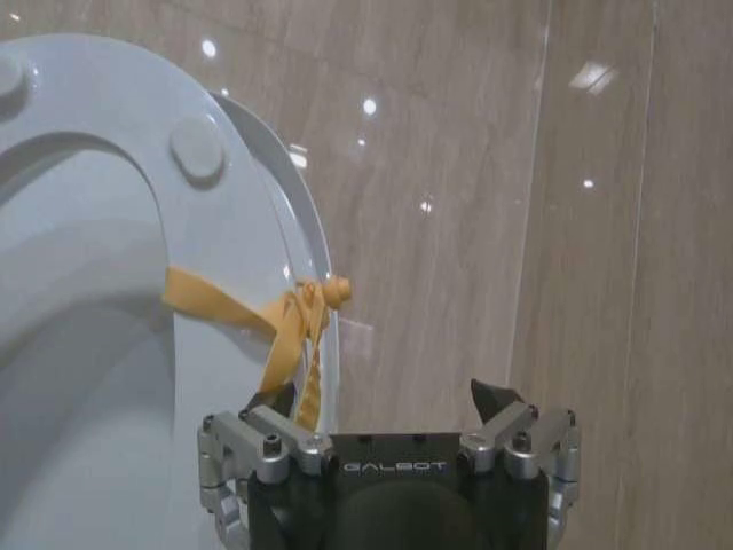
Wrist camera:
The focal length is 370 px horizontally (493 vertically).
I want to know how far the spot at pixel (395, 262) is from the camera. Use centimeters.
Around 62.9 cm.
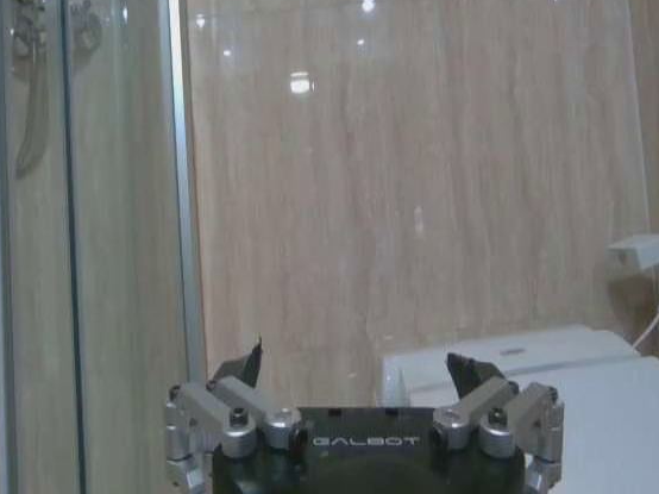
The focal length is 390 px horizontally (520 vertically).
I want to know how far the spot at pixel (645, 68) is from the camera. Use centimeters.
Around 89.6 cm.
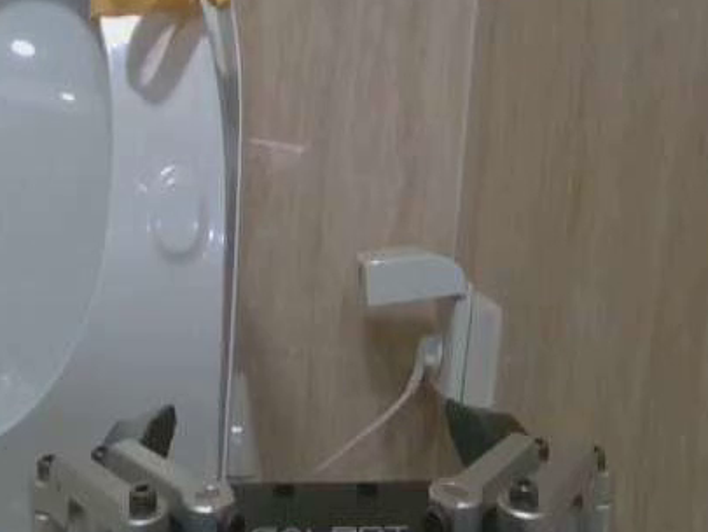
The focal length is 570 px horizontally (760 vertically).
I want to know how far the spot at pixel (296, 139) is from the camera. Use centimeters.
Around 72.6 cm.
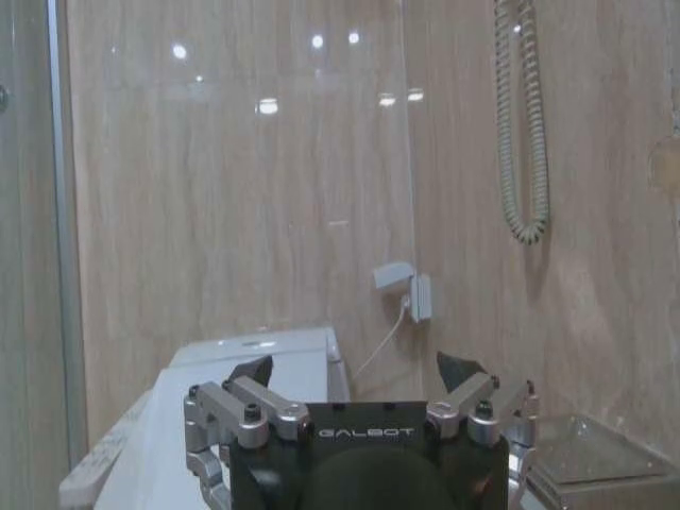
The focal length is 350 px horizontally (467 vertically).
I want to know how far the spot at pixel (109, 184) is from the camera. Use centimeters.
Around 96.8 cm.
